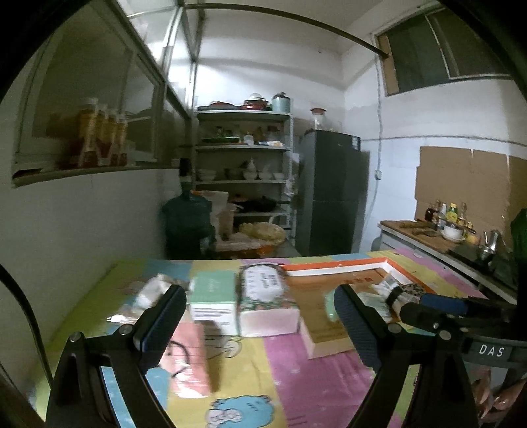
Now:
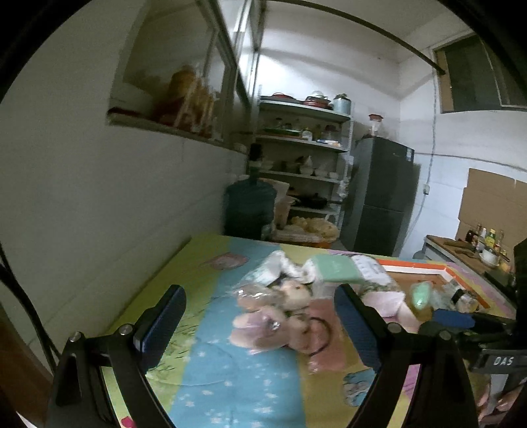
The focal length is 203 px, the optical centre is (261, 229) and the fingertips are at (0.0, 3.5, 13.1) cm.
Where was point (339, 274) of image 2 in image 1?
[211, 294]
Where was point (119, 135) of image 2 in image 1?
[24, 193]
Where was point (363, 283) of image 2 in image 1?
[241, 301]
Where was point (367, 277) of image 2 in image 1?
[250, 293]
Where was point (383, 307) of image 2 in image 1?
[274, 326]
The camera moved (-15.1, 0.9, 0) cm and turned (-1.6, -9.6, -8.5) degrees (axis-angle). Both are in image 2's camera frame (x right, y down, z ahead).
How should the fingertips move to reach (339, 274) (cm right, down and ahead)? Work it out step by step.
In image 1: (211, 294)
Lens distortion: too large to triangulate
Estimated depth ≈ 27.8 cm
Right of the camera ≈ 11.4 cm
Down from the camera ≈ 6.7 cm
Offset = (right, down, depth) - fingertips = (11.4, 6.7, 27.8) - (0.0, 3.5, 13.1) = (11.4, 3.2, 14.7) cm
Is that point where the fingertips would close? no
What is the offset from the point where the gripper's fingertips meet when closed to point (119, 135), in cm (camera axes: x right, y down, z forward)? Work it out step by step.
In image 1: (24, 193)
Lens distortion: too large to triangulate
Estimated depth ≈ 19.4 cm
Right of the camera ≈ -18.6 cm
Down from the camera ≈ -12.3 cm
Offset = (right, down, depth) - fingertips = (-18.6, -12.3, 19.4) - (0.0, 3.5, 13.1) = (-18.6, -15.8, 6.3) cm
Is that point where the fingertips would close? no
